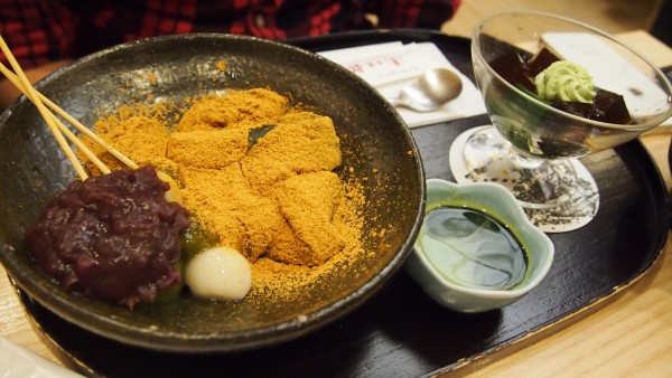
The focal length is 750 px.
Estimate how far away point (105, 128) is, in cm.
40.9
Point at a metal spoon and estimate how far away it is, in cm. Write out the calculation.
Location: (429, 91)
Opposite edges: (392, 104), (459, 79)
Size in the image = √((459 - 392)² + (104 - 79)²) = 72 px
True size ≈ 4.9 cm
Distance from the camera = focal length · true size / size in the image = 750 · 4.9 / 72 = 51.0 cm
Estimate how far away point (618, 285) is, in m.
0.409
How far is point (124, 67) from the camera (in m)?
0.424
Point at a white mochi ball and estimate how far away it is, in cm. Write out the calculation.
Location: (218, 274)
Opposite edges: (185, 272), (251, 276)
Size in the image = √((251 - 185)² + (276 - 272)²) = 66 px
True size ≈ 3.1 cm
Distance from the camera = focal length · true size / size in the image = 750 · 3.1 / 66 = 35.2 cm
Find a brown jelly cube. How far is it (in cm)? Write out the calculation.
Location: (513, 69)
Opposite edges: (496, 57), (535, 88)
Size in the image = √((535 - 496)² + (88 - 57)²) = 50 px
True size ≈ 3.0 cm
Distance from the camera = focal length · true size / size in the image = 750 · 3.0 / 50 = 45.0 cm
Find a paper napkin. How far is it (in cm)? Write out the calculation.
Location: (403, 73)
Opposite edges: (318, 53), (484, 111)
Size in the image = √((484 - 318)² + (111 - 53)²) = 176 px
True size ≈ 12.4 cm
Distance from the camera = focal length · true size / size in the image = 750 · 12.4 / 176 = 52.8 cm
